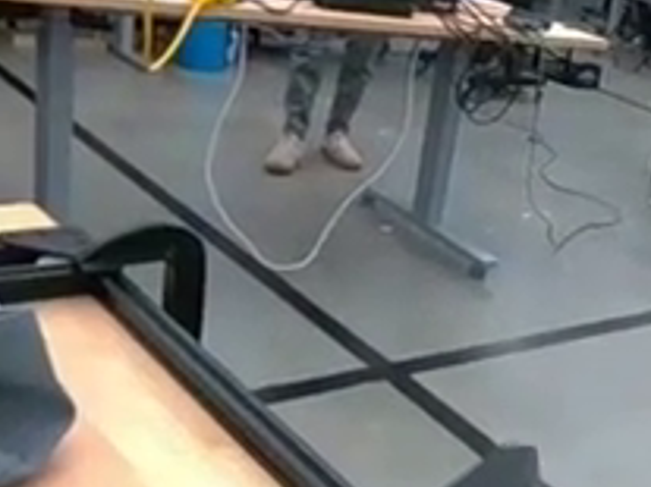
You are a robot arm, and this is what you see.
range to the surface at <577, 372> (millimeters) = 2618
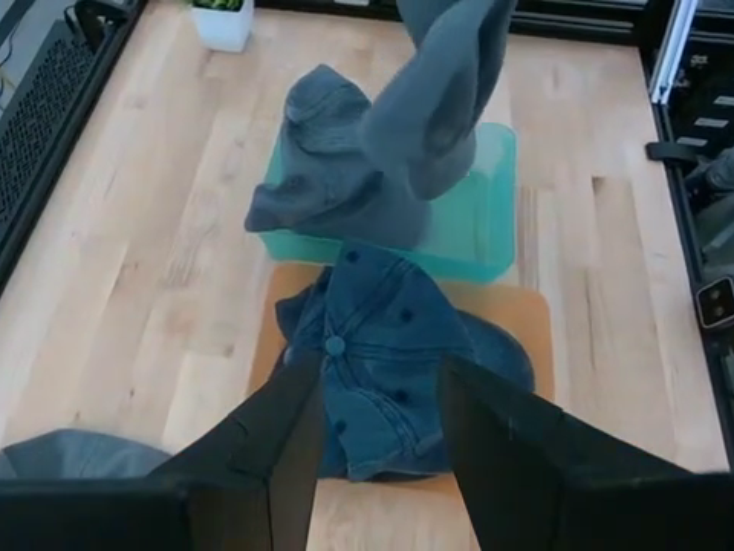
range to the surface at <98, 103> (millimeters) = 611
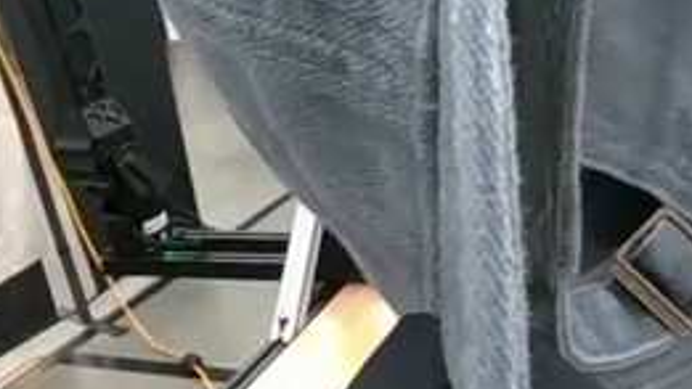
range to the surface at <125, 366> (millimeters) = 2550
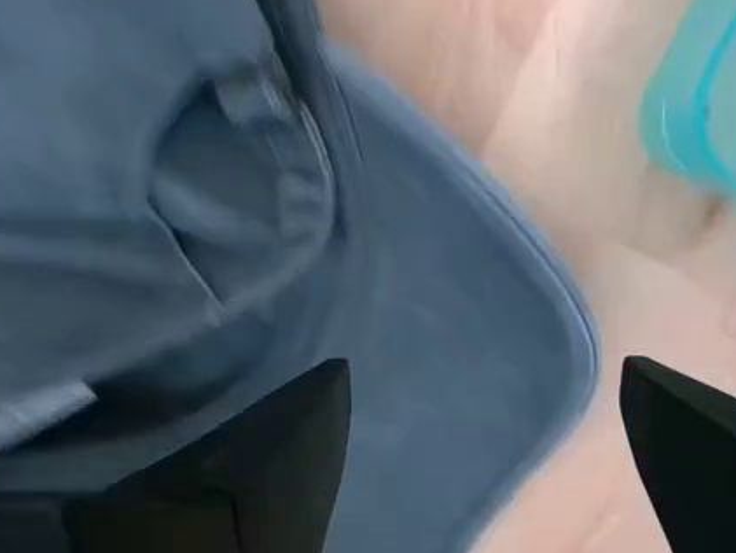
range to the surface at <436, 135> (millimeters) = 141
